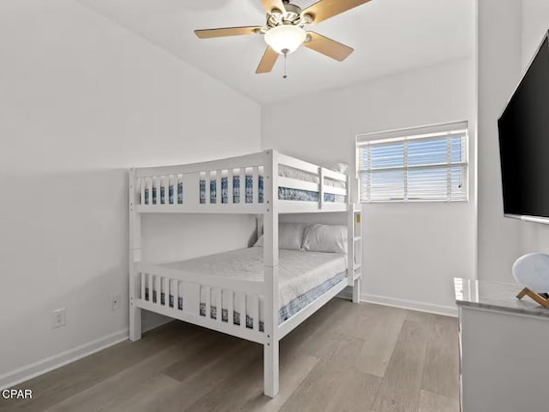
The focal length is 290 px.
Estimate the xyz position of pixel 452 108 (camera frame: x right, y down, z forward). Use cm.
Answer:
(171, -94, 278)

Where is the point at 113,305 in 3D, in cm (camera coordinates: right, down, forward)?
(-124, 76, 220)

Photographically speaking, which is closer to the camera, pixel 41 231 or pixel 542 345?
pixel 542 345

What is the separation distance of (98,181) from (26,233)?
546 millimetres

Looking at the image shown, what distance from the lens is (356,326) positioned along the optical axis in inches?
99.4

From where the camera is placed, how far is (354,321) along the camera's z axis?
2.63 meters

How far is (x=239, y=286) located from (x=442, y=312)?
2.19 meters

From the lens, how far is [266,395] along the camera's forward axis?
1587 millimetres

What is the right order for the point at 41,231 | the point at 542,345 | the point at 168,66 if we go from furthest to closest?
1. the point at 168,66
2. the point at 41,231
3. the point at 542,345

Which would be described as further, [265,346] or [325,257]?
[325,257]

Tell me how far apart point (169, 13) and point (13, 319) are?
2.26 meters

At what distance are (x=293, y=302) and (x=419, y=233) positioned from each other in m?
1.73

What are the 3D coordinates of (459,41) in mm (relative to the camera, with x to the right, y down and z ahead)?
(1567, -1396, 2451)

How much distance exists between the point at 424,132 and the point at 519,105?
1869mm

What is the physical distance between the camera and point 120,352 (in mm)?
2039

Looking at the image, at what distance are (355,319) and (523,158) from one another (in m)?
1.95

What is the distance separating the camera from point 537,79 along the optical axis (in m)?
0.97

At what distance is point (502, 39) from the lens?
1755mm

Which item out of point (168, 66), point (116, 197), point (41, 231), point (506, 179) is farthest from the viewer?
point (168, 66)

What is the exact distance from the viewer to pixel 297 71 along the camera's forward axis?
299 cm

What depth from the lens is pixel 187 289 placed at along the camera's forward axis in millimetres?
1949

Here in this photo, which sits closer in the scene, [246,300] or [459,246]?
[246,300]

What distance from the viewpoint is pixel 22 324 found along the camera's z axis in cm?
172
